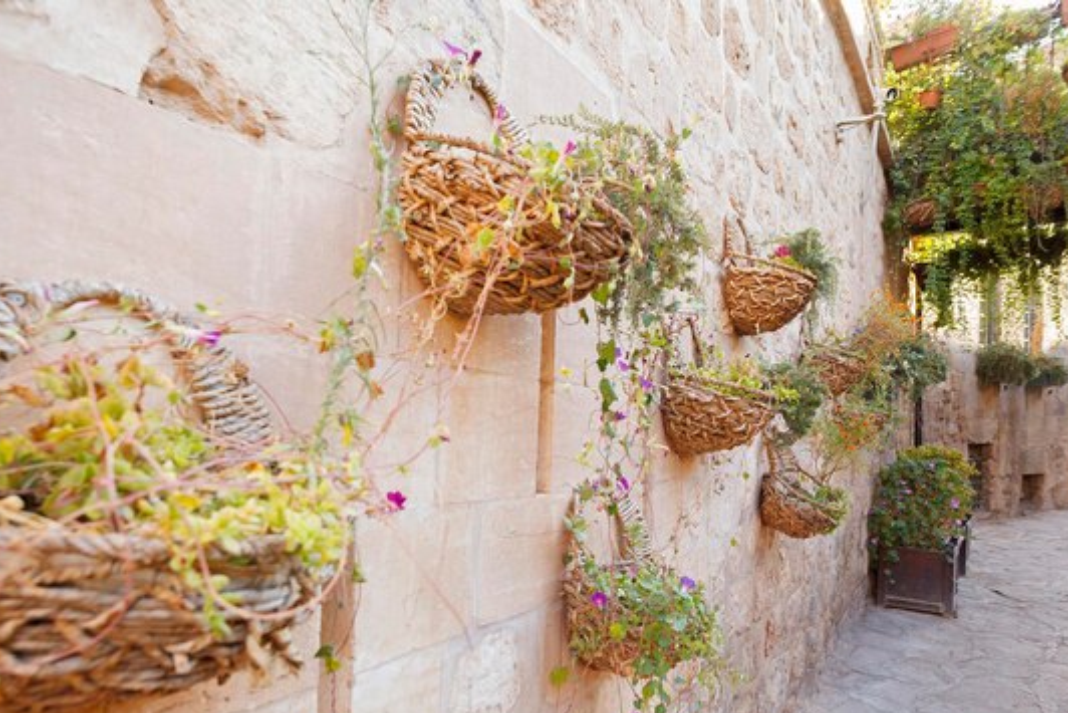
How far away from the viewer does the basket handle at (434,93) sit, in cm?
Roughly 123.7 cm.
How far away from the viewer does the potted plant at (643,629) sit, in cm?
Roughly 158.4 cm.
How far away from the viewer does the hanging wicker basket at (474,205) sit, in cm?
Roughly 111.4 cm.
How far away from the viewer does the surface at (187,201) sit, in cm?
Roughly 97.1 cm.
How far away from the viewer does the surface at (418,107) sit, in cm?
Roughly 119.4 cm.
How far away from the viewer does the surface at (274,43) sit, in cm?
Roughly 105.1 cm.
